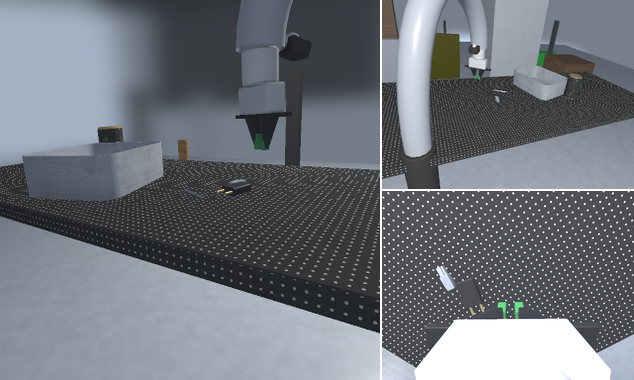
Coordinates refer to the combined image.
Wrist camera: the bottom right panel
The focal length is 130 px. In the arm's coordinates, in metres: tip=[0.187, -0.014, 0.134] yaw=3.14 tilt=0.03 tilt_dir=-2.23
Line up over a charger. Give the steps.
Charger: pixel (470, 293)
Going straight down, the gripper lands at: (509, 287)
Error right in the picture ≈ -0.065 m
Error up in the picture ≈ -0.005 m
Picture right, in the arm's axes = (cos(yaw), sin(yaw)) = (cos(3.14), sin(3.14)) = (-1.000, 0.002)
Picture up, in the arm's axes = (-sin(yaw), cos(yaw)) = (-0.002, -1.000)
Move = error right * picture right + error up * picture up = -0.065 * (-1.000, 0.002) + (-0.005) * (-0.002, -1.000) = (0.065, 0.005) m
Goal = tip + move = (0.187, -0.014) + (0.065, 0.005) = (0.252, -0.009) m
Distance to move = sqrt(0.065^2 + 0.005^2) = 0.065 m
Already lined up (within 0.02 m)? 0.065 >= 0.02, so no
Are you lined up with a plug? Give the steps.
Plug: pixel (446, 278)
Going straight down, the gripper lands at: (509, 287)
Error right in the picture ≈ -0.102 m
Error up in the picture ≈ 0.020 m
Picture right, in the arm's axes = (cos(yaw), sin(yaw)) = (cos(3.14), sin(3.14)) = (-1.000, 0.002)
Picture up, in the arm's axes = (-sin(yaw), cos(yaw)) = (-0.002, -1.000)
Move = error right * picture right + error up * picture up = -0.102 * (-1.000, 0.002) + 0.020 * (-0.002, -1.000) = (0.102, -0.020) m
Goal = tip + move = (0.187, -0.014) + (0.102, -0.020) = (0.289, -0.034) m
Distance to move = sqrt(0.102^2 + (-0.020)^2) = 0.104 m
Lined up (within 0.02 m)? 0.104 >= 0.02, so no
